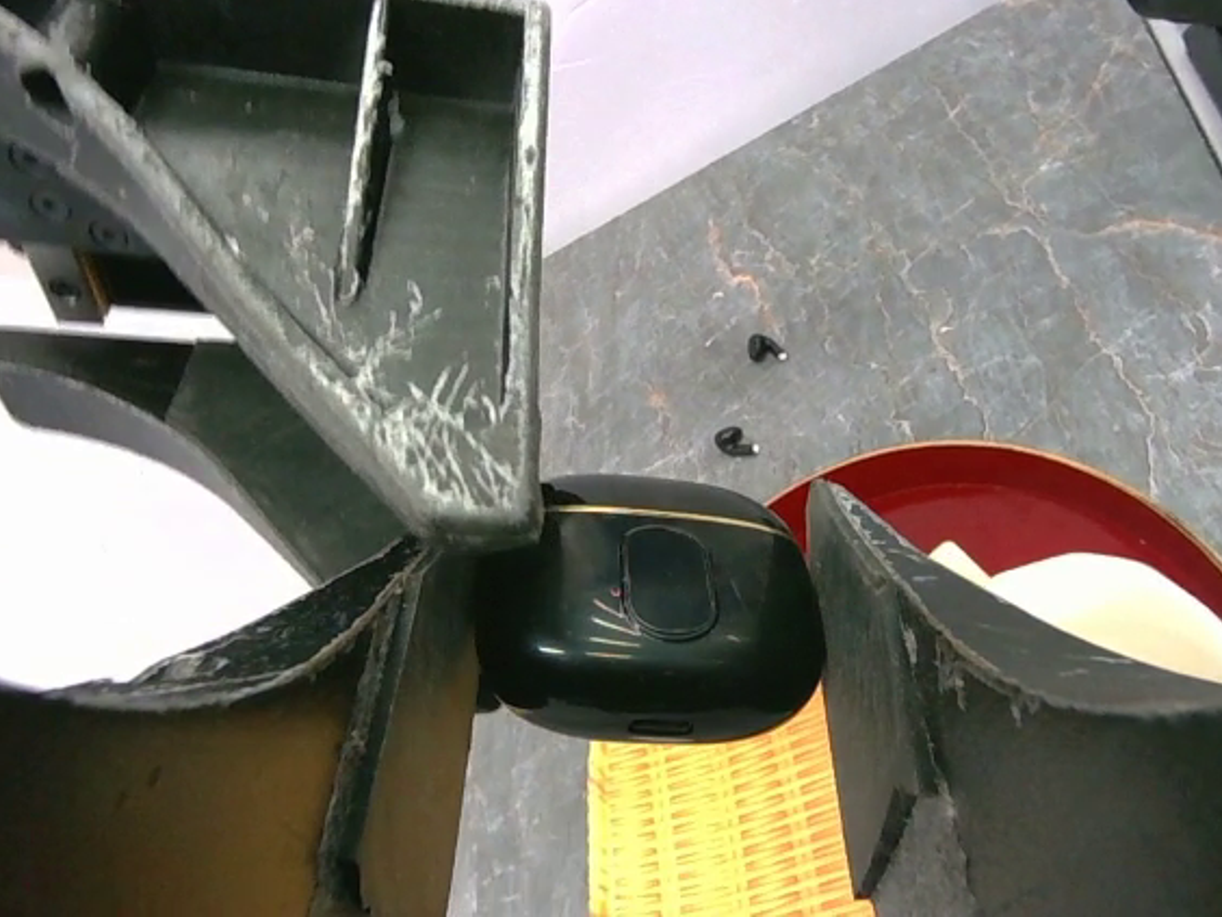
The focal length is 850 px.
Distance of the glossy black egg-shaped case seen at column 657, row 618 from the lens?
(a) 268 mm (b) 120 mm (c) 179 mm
(b)
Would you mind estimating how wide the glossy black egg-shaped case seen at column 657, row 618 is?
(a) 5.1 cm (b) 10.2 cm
(a)
